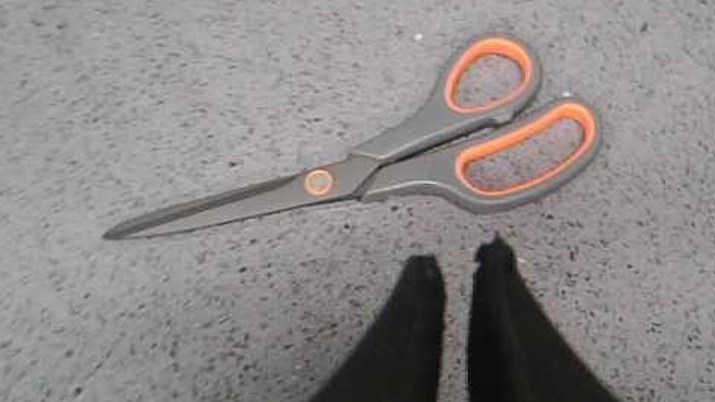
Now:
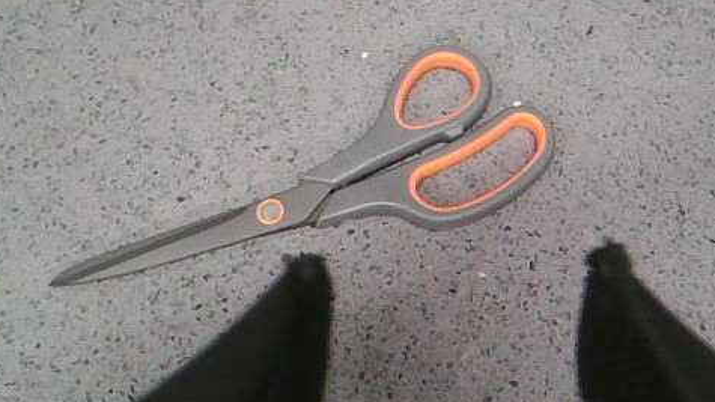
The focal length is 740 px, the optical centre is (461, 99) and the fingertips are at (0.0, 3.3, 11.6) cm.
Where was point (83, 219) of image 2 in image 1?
[137, 176]
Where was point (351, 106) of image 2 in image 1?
[402, 85]
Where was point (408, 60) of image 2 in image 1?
[461, 45]
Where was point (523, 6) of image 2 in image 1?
out of view
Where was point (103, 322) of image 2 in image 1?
[150, 278]
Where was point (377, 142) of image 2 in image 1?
[426, 122]
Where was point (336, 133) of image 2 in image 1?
[386, 110]
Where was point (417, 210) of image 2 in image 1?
[462, 191]
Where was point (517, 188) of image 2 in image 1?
[561, 178]
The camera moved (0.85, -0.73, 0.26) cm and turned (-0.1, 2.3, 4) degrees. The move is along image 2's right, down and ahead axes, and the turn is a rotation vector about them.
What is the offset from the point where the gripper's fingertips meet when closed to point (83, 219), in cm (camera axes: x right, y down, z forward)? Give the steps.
Match in image 1: (137, 176)
Lens distortion: small
Corrected for the turn = (137, 176) rotated by (0.1, -2.3, -4) degrees = (107, 200)
Parallax in x = 107 - 83 = 24 px
Pixels from centre = 107 - 461 = -354 px
Depth = (focal length × move right - pixels from centre × move ahead) / parallax = (740 × 0.85 - (-354) × 0.26) / 24 = (629 - (-92.04)) / 24 = 721.04 / 24 = 30.0 cm
Right of the camera ≈ -15.1 cm
Down from the camera ≈ 4.8 cm
From the fingertips = (right, down, depth) - fingertips = (-15.1, 4.8, 30.0) - (0.0, 3.3, 11.6) = (-15.1, 1.5, 18.4) cm
Would the fingertips close on that exact spot? no
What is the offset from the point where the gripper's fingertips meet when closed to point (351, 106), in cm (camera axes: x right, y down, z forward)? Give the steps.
Match in image 1: (402, 85)
Lens distortion: small
Corrected for the turn = (402, 85) rotated by (0.1, -2.3, -4) degrees = (371, 89)
Parallax in x = 371 - 351 = 20 px
Pixels from centre = 371 - 461 = -90 px
Depth = (focal length × move right - pixels from centre × move ahead) / parallax = (740 × 0.85 - (-90) × 0.26) / 20 = (629 - (-23.4)) / 20 = 652.4 / 20 = 32.6 cm
Right of the camera = (x - centre x) × depth / focal length = (351 - 461) × 32.6 / 740 = -4.8 cm
Down from the camera = (y - centre y) × depth / focal length = (106 - 99) × 32.6 / 740 = 0.3 cm
From the fingertips = (right, down, depth) - fingertips = (-4.8, 0.3, 32.6) - (0.0, 3.3, 11.6) = (-4.8, -3.0, 21.0) cm
Would the fingertips close on that exact spot? no
